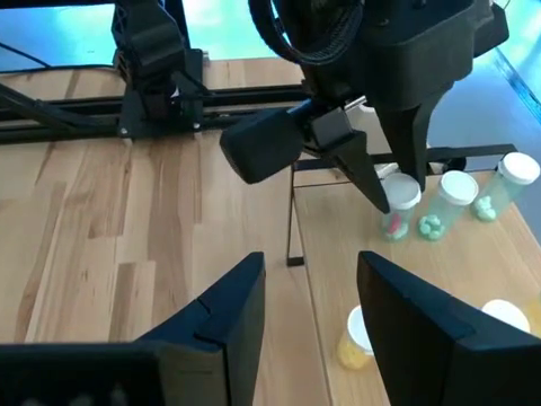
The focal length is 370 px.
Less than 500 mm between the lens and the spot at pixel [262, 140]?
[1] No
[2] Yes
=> [2]
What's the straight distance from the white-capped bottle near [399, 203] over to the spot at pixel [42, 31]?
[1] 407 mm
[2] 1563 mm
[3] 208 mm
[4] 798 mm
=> [4]
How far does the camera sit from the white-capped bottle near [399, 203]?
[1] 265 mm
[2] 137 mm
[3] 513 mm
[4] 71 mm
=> [1]
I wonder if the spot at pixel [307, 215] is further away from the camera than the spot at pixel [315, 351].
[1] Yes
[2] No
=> [2]
